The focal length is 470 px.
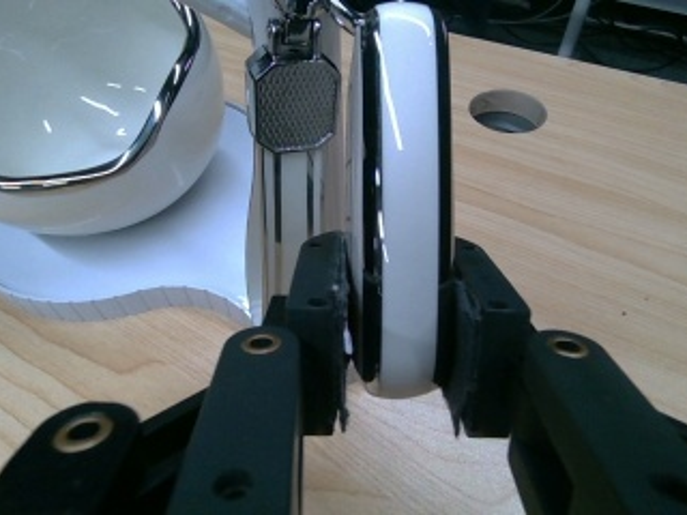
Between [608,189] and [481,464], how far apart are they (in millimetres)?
171

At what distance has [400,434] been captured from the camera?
6.92 inches

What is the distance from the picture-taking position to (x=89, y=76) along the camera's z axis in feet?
0.801

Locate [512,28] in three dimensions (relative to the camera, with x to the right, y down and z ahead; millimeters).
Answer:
(597, -811, 1638)

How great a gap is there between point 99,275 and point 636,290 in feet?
0.811

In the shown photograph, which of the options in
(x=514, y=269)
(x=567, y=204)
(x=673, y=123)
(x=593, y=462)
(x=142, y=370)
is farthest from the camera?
(x=673, y=123)

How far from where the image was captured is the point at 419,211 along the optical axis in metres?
0.082

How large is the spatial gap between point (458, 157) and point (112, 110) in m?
0.194

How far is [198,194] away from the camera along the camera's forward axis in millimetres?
246

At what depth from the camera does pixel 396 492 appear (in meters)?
0.163

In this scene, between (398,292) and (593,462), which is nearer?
(593,462)

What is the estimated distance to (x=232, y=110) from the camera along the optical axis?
0.958 ft

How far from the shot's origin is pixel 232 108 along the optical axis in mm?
294

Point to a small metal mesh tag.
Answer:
[293, 101]

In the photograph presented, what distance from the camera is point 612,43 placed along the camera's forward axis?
155.1cm

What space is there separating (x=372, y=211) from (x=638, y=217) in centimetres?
21.8

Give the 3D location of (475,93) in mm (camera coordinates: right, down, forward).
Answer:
(90, -112, 317)

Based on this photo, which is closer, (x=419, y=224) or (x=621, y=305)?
(x=419, y=224)
